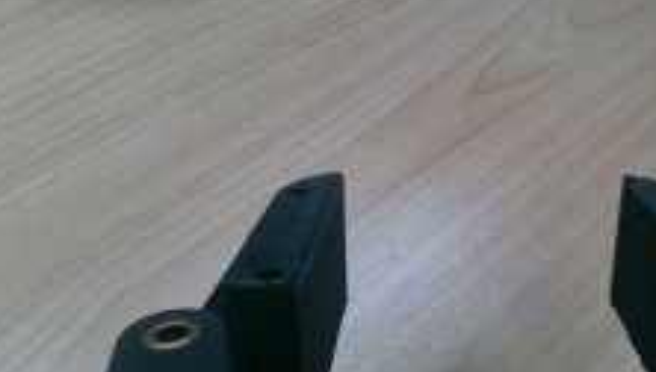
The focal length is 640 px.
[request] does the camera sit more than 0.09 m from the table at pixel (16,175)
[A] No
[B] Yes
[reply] B
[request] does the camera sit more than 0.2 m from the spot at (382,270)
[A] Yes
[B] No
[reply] B
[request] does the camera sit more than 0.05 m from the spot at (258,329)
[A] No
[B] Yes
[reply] B
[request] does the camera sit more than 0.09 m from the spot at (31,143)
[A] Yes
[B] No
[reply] A
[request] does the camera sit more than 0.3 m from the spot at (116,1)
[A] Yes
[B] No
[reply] B
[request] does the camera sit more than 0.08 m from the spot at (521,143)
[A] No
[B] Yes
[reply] B
